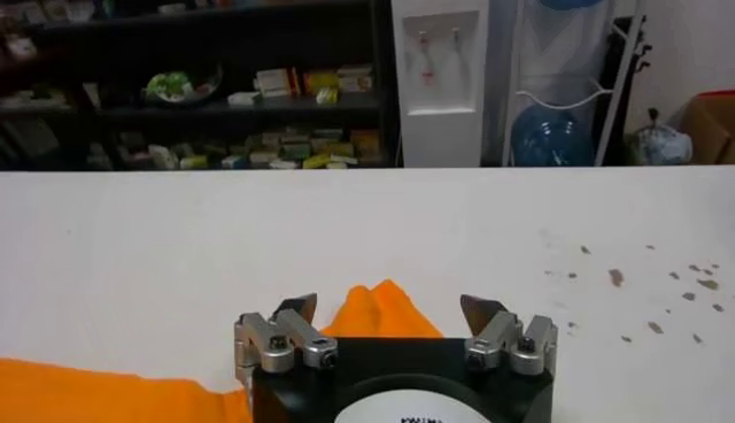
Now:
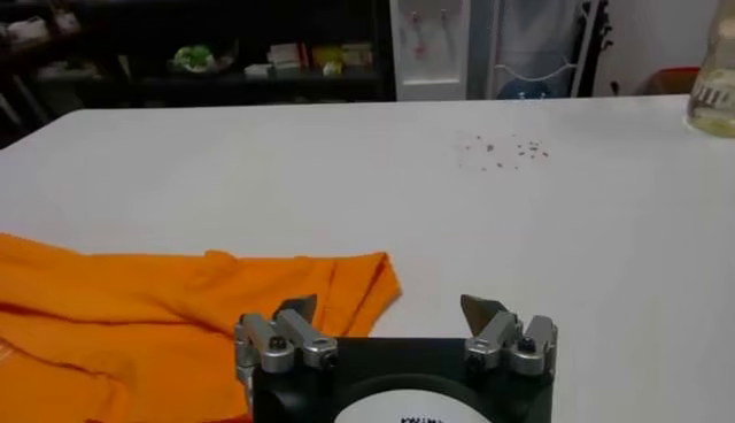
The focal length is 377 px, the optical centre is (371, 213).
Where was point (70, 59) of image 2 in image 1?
[36, 87]
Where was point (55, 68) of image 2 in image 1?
[19, 98]
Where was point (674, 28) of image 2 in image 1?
[719, 46]
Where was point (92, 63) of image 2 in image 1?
[60, 92]
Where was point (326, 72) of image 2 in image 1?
[320, 101]
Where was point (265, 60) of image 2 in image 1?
[252, 87]
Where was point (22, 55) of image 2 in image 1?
out of view
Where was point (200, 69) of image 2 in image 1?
[177, 98]
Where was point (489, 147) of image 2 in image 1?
[614, 277]
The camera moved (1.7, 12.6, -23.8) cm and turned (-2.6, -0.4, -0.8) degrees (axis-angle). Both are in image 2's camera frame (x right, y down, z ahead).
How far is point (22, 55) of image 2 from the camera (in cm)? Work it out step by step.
Same point in image 1: out of view, so can't triangulate
Estimated depth ≈ 147.6 cm
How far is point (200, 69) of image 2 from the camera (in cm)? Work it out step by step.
Same point in image 1: (177, 98)
Lens distortion: small
Corrected for the turn = (177, 98) rotated by (2.6, 0.4, 0.8) degrees = (179, 77)
Disparity in x = 179 − 200 = -21 px
Pixels from centre = 179 − 371 = -192 px
Depth = (focal length × move right − pixels from centre × move ahead) / disparity = (377 × 1.7 − (-192) × (-23.8)) / (-21) = (640.9 − 4569.6) / (-21) = -3928.7 / (-21) = 187.1 cm
